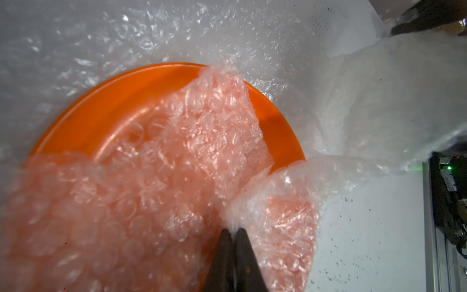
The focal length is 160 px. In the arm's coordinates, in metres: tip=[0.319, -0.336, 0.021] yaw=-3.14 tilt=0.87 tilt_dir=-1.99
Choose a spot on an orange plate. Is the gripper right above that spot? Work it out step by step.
Orange plate: at (106, 106)
Spot straight below the gripper: (224, 232)
Error right in the picture ≈ -0.074 m
Error up in the picture ≈ 0.066 m
Picture right, in the arm's axes = (cos(yaw), sin(yaw)) = (cos(-3.14), sin(-3.14)) = (-1.000, -0.002)
Picture up, in the arm's axes = (-sin(yaw), cos(yaw)) = (0.002, -1.000)
Move = error right × picture right + error up × picture up = -0.074 × (-1.000, -0.002) + 0.066 × (0.002, -1.000) = (0.074, -0.066) m
Goal = tip + move = (0.319, -0.336) + (0.074, -0.066) = (0.393, -0.402) m
Distance to move = √(0.074² + (-0.066)²) = 0.099 m
Lined up (within 0.02 m)? 0.099 ≥ 0.02, so no
